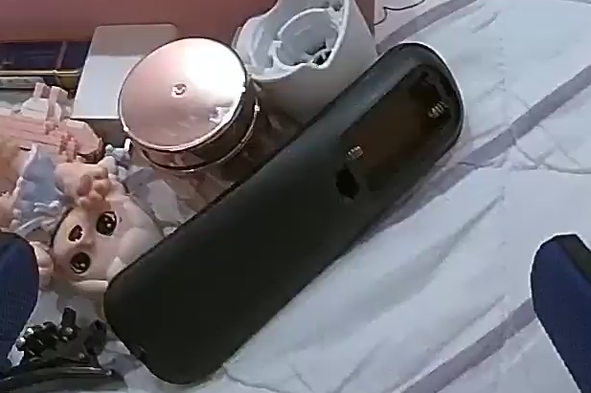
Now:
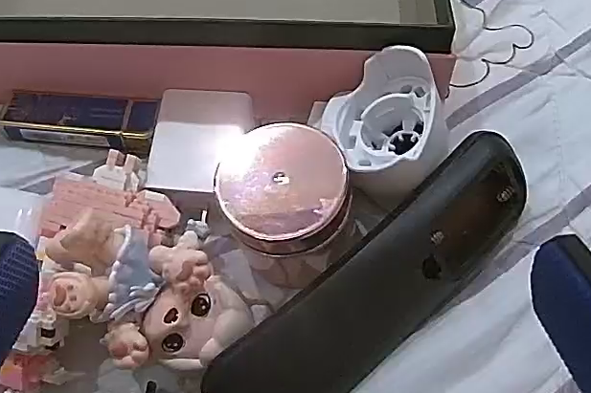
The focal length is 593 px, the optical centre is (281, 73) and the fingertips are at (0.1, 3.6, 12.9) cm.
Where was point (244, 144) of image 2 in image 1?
[147, 60]
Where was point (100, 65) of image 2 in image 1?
[35, 8]
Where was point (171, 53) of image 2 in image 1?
out of view
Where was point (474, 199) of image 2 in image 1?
[404, 116]
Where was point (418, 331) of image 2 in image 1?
[342, 256]
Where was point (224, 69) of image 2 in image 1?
[150, 1]
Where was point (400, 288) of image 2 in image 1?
[318, 208]
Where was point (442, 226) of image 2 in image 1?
[360, 140]
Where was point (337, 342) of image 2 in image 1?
[244, 262]
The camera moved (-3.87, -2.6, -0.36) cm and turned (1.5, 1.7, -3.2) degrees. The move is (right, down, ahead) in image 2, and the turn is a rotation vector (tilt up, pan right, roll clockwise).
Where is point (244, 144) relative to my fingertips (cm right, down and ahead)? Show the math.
Same point in image 1: (147, 60)
Lens distortion: small
With the camera's turn undone = (147, 60) rotated by (-1.5, -1.7, 3.2) degrees = (129, 67)
Shift in x = 129 − 244 = -115 px
Pixels from centre = 129 − 281 = -152 px
Depth = (focal length × move right − pixels from centre × move ahead) ÷ shift = (593 × (-3.87) − (-152) × (-0.36)) ÷ (-115) = (-2294.91 − 54.72) ÷ (-115) = -2349.63 ÷ (-115) = 20.4 cm
Right of the camera = (x − centre x) × depth ÷ focal length = (244 − 281) × 20.4 ÷ 593 = -1.3 cm
Down from the camera = (y − centre y) × depth ÷ focal length = (144 − 73) × 20.4 ÷ 593 = 2.4 cm
From the fingertips = (right, down, depth) − fingertips = (-1.3, 2.4, 20.4) − (0.1, 3.6, 12.9) = (-1.4, -1.2, 7.5) cm
Between the fingers? no
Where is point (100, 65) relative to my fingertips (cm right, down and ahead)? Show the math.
Same point in image 1: (35, 8)
Lens distortion: too large to triangulate
Depth ≈ 24.9 cm
Right of the camera ≈ -7.9 cm
Down from the camera ≈ -0.4 cm
From the fingertips = (right, down, depth) − fingertips = (-7.9, -0.4, 24.9) − (0.1, 3.6, 12.9) = (-8.0, -4.0, 12.0) cm
Between the fingers? no
